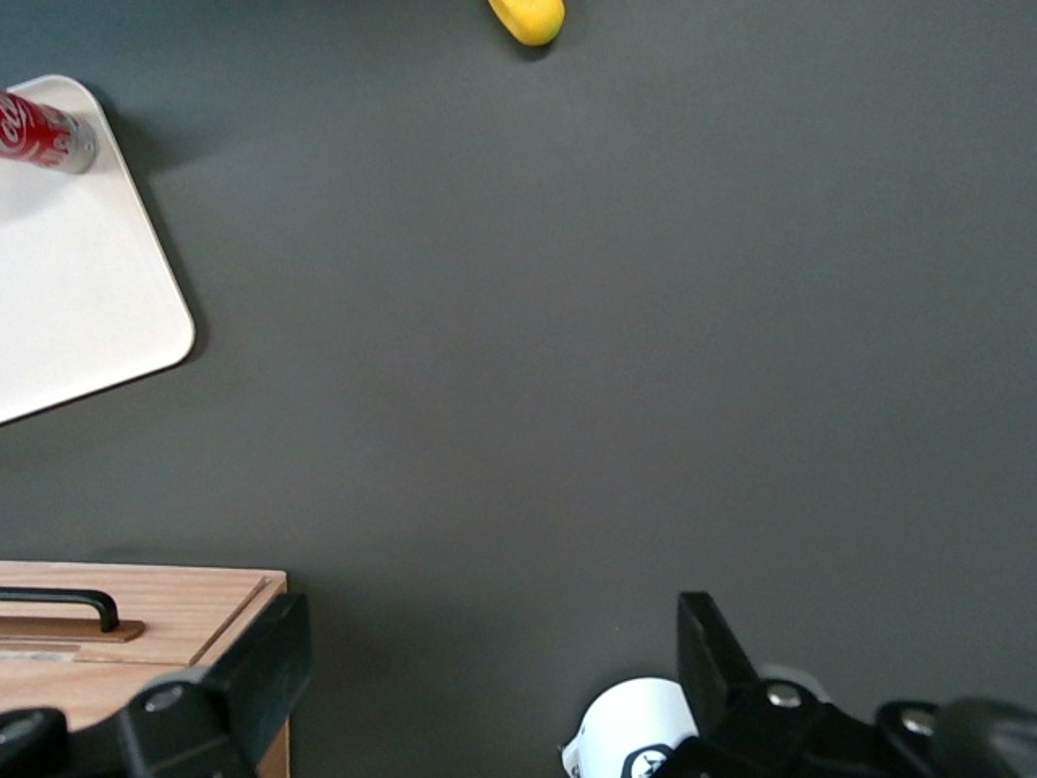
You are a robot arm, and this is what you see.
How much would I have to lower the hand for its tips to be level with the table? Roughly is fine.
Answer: around 45 cm
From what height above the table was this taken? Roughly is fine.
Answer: around 59 cm
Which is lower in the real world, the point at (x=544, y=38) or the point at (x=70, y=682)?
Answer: the point at (x=544, y=38)
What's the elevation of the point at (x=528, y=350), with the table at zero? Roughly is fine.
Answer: around 0 cm
